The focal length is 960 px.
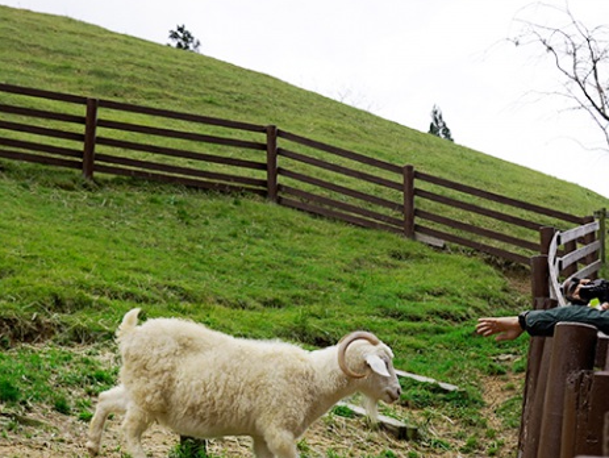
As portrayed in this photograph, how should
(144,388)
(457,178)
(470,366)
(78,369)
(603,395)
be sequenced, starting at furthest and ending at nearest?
(457,178) > (470,366) > (78,369) > (144,388) > (603,395)

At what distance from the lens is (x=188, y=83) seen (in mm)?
31190

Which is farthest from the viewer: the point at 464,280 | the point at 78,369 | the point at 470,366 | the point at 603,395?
the point at 464,280

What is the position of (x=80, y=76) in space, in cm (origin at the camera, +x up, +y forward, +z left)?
(431, 2861, 634)

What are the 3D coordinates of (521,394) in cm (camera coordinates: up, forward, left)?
(-174, 993, -229)

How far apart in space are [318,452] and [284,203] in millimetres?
12559

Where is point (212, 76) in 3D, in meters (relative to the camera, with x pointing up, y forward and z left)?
(5.08, 33.20, 3.05)

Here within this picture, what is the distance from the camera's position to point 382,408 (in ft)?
29.0

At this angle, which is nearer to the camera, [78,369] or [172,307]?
[78,369]

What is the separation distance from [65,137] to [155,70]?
44.4ft

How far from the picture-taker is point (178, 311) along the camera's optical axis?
37.1 feet

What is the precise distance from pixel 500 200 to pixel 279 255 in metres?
4.95

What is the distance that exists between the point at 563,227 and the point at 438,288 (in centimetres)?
675

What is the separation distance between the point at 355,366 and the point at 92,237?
350 inches

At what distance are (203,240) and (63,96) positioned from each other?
16.6 feet

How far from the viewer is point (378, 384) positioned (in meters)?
6.59

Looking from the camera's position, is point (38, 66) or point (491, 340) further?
point (38, 66)

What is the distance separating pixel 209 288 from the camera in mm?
12592

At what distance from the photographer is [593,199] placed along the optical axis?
30764mm

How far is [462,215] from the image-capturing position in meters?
21.4

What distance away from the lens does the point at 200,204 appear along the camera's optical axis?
1821cm

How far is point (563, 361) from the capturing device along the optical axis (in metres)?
4.13

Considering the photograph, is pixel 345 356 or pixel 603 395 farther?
pixel 345 356
